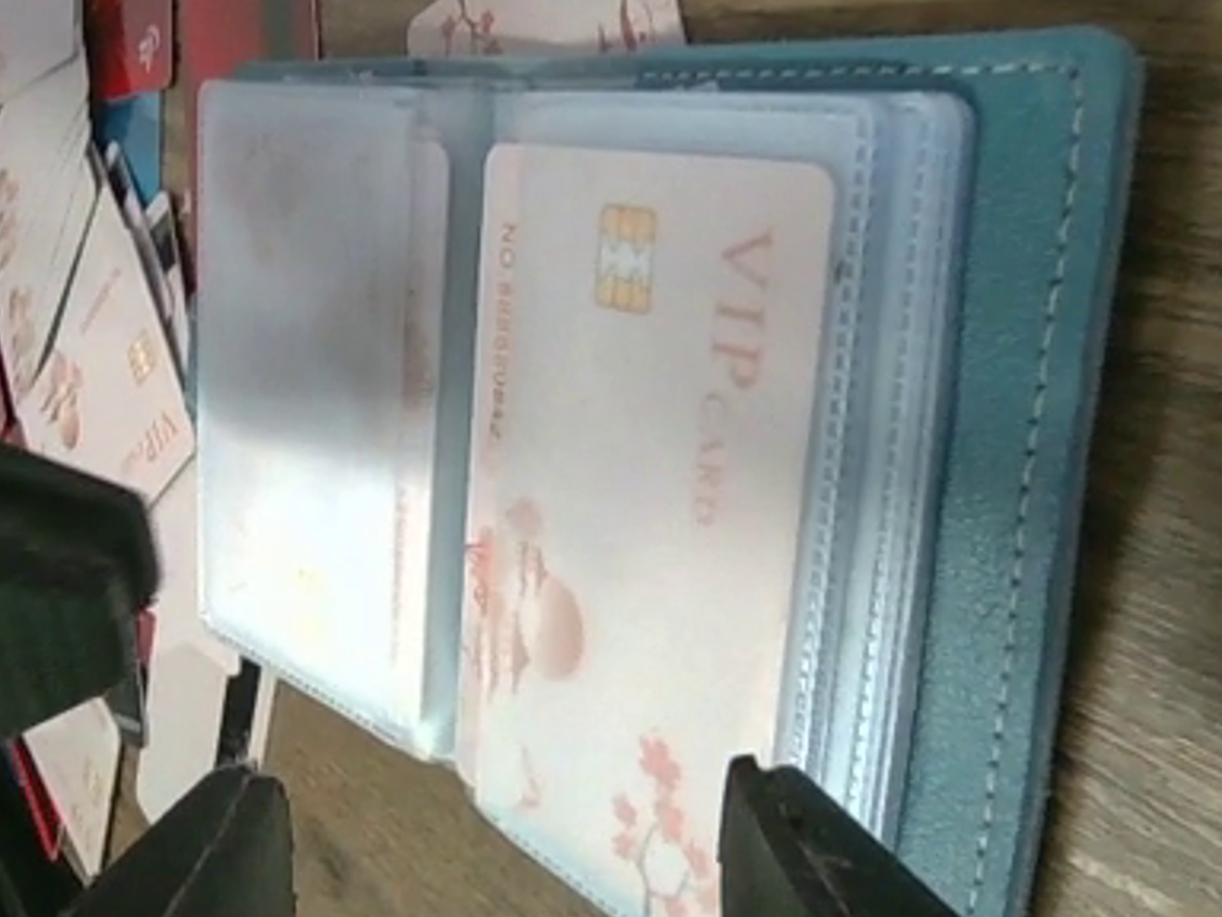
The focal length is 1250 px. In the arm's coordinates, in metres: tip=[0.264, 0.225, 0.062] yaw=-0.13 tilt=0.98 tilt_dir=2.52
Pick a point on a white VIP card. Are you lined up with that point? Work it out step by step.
White VIP card: at (657, 281)
Spot straight below the gripper: (833, 741)
Offset right in the picture ≈ -0.021 m
Offset up in the picture ≈ 0.044 m
Picture right, in the arm's axes = (cos(yaw), sin(yaw)) = (cos(-0.13), sin(-0.13)) = (0.992, -0.130)
Picture up, in the arm's axes = (-sin(yaw), cos(yaw)) = (0.130, 0.992)
Move = offset right · picture right + offset up · picture up = -0.021 · (0.992, -0.130) + 0.044 · (0.130, 0.992) = (-0.015, 0.046) m
Target = tip + move = (0.264, 0.225) + (-0.015, 0.046) = (0.249, 0.271) m
Length of the move = √((-0.015)² + 0.046²) = 0.048 m
Lined up (within 0.02 m)? 0.048 ≥ 0.02, so no
